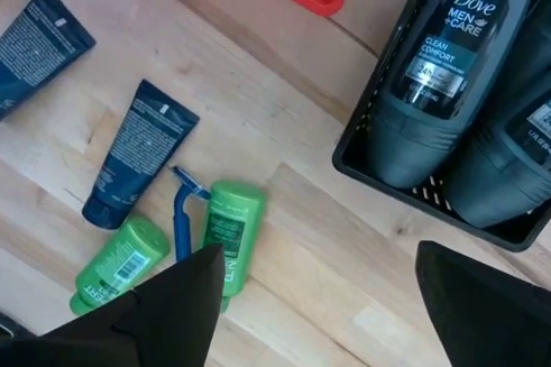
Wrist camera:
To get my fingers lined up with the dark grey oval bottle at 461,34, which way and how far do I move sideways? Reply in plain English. It comes to 58 millimeters right.
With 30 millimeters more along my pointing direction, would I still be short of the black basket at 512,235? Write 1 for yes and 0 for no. 1
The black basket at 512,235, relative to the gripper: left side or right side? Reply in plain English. right
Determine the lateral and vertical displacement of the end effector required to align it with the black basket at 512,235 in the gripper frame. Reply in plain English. Move the gripper 103 millimeters right and 28 millimeters down.
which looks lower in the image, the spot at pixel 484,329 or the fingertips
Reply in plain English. The spot at pixel 484,329 is lower in the image.
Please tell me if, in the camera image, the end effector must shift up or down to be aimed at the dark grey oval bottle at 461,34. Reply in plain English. Up, toward the dark grey oval bottle at 461,34.
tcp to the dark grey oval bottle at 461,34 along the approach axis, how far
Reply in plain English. About 67 millimeters along the axis.
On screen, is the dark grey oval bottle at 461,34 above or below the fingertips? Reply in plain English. The dark grey oval bottle at 461,34 appears above the fingertips in the image.
